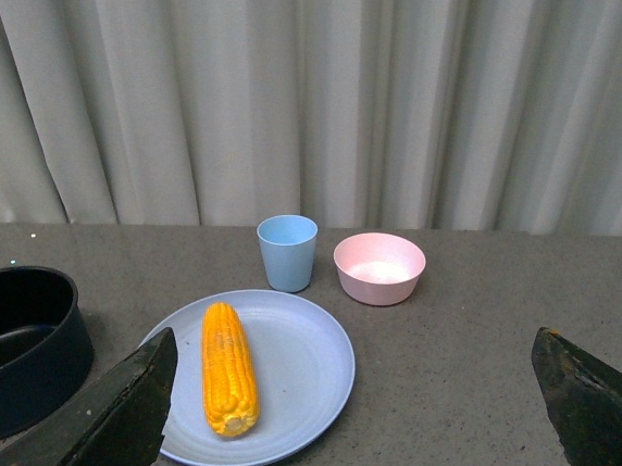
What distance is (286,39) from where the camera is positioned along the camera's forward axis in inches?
23.58

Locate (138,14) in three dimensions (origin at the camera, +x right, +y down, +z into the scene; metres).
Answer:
(-0.224, -0.284, 0.563)

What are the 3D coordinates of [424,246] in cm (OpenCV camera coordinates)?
(17.9, 2.1, 68.2)

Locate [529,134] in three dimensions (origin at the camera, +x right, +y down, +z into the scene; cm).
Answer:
(34.3, -15.6, 68.2)

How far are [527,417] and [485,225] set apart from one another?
0.39 metres

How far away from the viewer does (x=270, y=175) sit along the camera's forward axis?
2.244 feet

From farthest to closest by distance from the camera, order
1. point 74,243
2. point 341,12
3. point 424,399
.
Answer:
point 74,243 → point 341,12 → point 424,399

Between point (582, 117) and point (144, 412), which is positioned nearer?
point (144, 412)

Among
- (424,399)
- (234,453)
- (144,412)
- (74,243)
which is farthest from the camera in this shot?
(74,243)

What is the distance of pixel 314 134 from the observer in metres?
0.68

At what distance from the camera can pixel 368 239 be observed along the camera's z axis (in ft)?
2.03

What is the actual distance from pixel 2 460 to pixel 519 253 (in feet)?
2.30

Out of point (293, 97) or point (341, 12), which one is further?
point (293, 97)

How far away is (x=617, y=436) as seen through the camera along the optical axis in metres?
0.07

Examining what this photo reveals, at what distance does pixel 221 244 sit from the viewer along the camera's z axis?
2.238 feet

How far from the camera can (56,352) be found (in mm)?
394

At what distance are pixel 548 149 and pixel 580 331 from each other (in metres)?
0.30

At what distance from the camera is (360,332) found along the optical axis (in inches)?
19.94

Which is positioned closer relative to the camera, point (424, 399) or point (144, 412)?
point (144, 412)

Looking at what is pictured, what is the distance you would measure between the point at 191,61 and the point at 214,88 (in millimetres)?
48

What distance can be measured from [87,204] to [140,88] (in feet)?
0.78

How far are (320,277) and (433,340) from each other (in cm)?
18.0

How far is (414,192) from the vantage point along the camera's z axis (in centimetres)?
71.0
